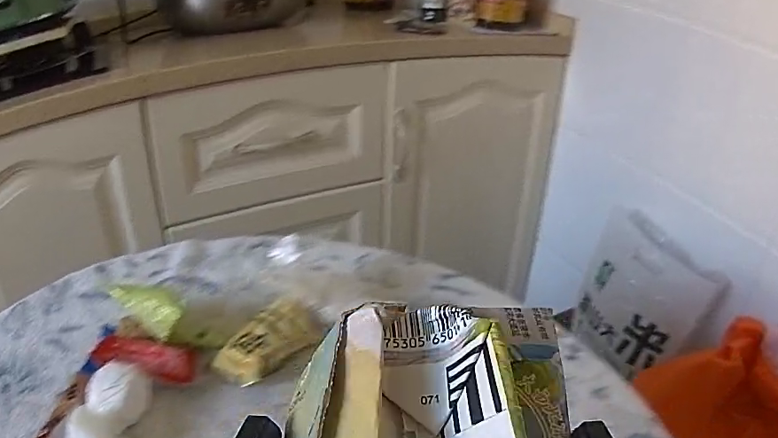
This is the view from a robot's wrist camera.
Operator: Would the left arm have the shorter reach to the white tissue wad, if arms stood at the photo's left and right edges?
Robot: Yes.
Operator: If the wrist camera were aimed at the white tissue wad, which way should it pan to aim at the yellow wrapper near <268, 348>, left or right?
Robot: Right.
Operator: After img = np.fliplr(img), which side of the yellow wrapper near <268, 348> is the red wrapper near <148, 357> on, left or right?
Robot: Right.
Operator: For the green wrapper near <152, 308> to be kept by the crop, which half of the frame should be trimmed off, left or right?
Robot: Right.
